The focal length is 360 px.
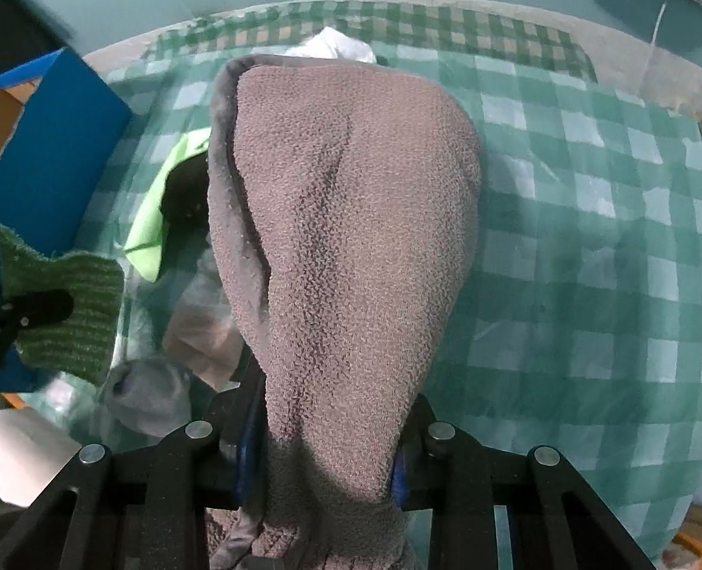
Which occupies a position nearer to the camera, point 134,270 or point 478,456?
point 478,456

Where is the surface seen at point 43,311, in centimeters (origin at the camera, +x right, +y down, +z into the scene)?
(-17.5, 1.7, 15.0)

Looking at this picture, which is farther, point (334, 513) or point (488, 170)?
point (488, 170)

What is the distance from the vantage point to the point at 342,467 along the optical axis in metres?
0.081

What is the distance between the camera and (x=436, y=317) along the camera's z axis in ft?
0.286

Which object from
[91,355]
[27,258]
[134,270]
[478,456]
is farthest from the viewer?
[134,270]

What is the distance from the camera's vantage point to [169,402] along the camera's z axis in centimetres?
19.2

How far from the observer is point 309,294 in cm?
8.7

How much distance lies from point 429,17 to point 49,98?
2.557 ft

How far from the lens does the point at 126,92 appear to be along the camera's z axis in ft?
0.981

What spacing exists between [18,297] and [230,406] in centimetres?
16.4

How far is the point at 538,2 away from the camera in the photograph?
1.832ft

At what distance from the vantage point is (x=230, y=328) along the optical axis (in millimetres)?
191

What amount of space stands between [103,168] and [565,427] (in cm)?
43.9

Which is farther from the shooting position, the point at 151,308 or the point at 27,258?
the point at 151,308

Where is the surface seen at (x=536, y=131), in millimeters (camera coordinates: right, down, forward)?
(145, -115, 232)

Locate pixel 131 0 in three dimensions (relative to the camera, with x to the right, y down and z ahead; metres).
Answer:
(-0.574, -0.773, 0.599)

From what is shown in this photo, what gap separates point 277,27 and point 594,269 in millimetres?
868

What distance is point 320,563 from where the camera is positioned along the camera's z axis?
0.284 ft

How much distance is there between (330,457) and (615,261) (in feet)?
0.772

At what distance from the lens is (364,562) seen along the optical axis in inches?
3.50

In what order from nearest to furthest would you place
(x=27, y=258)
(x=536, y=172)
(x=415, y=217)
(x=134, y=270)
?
(x=415, y=217) → (x=27, y=258) → (x=536, y=172) → (x=134, y=270)
